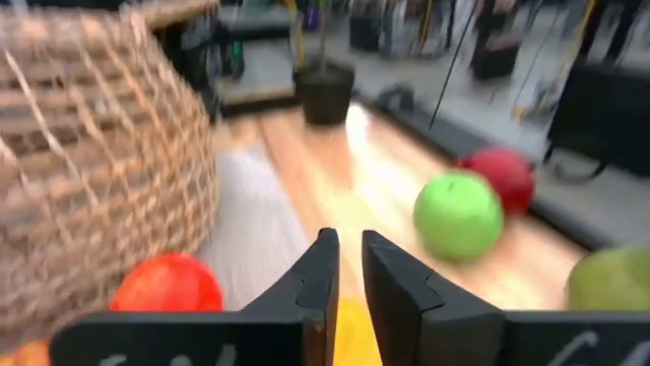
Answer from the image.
Q1. If the camera were rotated 180 degrees about its viewing axis, would the green apple appear to the right of the gripper?
A1. no

Q2. In the unaltered camera image, is the red fruit at (499,175) to the left or right of the gripper?
A2. right

Q3. Taking leftward in the camera view as positive, is the sideways position of the green apple minus that of the gripper positive or negative?
A3. negative

